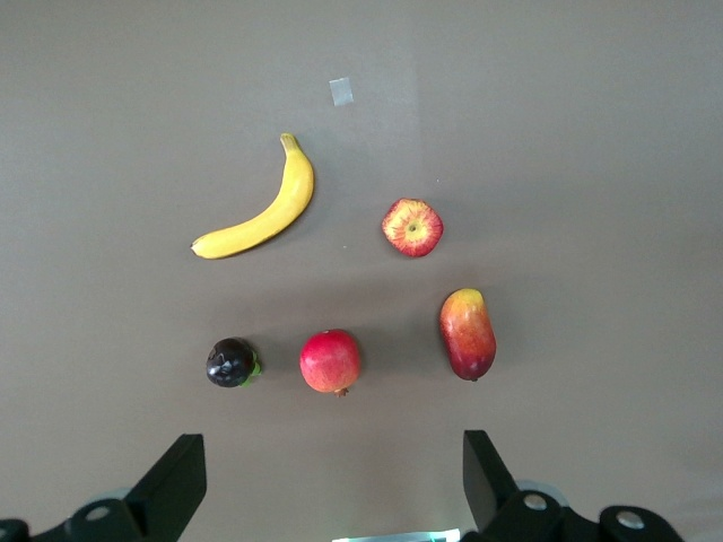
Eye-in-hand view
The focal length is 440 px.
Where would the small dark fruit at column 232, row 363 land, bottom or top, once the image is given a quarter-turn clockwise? top
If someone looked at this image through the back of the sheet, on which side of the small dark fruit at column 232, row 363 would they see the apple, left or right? left
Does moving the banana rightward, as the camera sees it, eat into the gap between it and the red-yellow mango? yes
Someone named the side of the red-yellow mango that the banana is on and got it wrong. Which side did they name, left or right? right
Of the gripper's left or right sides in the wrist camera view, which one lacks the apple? left
